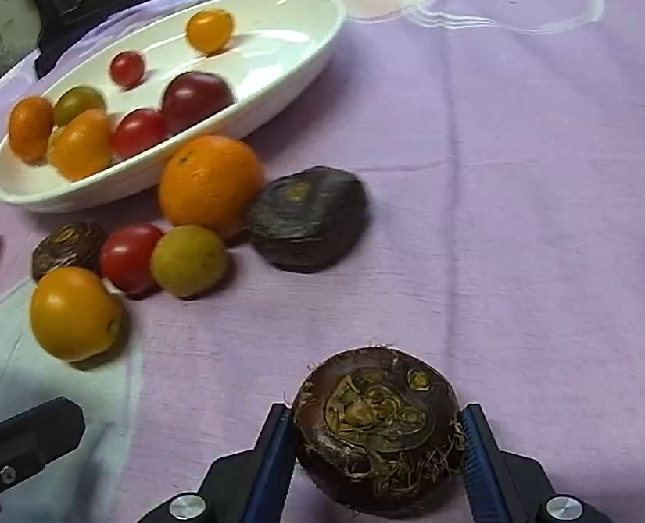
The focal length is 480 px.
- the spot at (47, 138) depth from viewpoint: 0.284 m
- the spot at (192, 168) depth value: 0.183 m
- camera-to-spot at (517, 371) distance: 0.129 m
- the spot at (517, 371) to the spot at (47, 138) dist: 0.314 m
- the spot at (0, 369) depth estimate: 0.191 m
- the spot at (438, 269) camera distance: 0.162 m
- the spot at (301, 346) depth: 0.157 m
